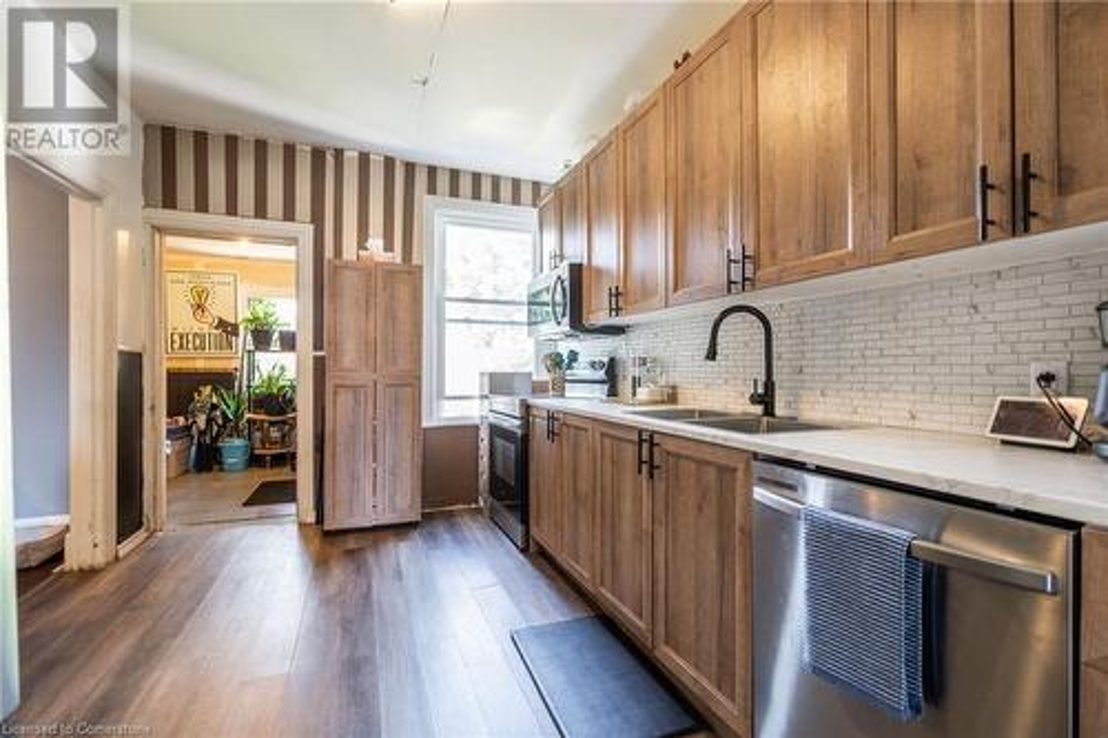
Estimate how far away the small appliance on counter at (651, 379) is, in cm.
290.2
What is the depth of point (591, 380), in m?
3.38
